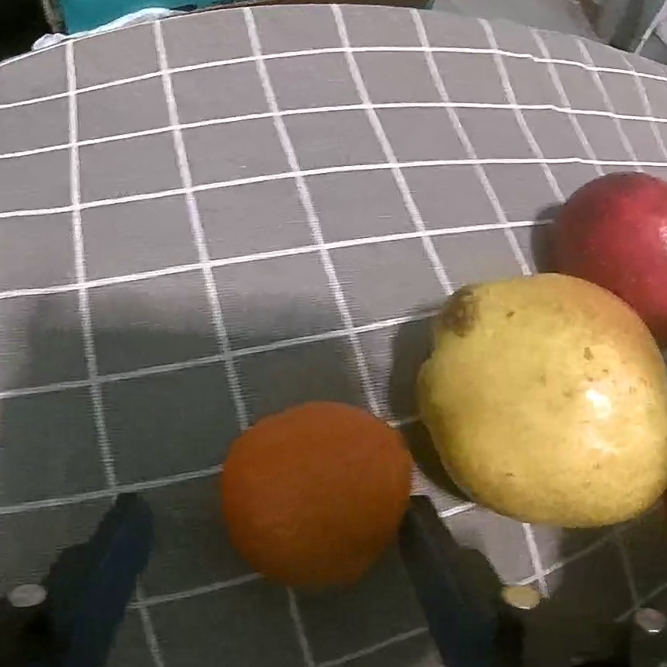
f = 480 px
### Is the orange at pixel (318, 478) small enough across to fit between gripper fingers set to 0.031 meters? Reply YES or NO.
NO

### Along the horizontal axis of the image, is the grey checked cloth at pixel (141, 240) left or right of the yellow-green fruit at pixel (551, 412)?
left

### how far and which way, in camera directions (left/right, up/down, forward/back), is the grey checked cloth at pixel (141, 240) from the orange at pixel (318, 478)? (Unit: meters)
0.053 meters to the left; 0.067 meters up; 0.055 meters forward

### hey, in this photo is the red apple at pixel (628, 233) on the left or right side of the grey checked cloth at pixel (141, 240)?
right

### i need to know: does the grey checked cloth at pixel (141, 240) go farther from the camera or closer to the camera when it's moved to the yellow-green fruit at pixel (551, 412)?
closer

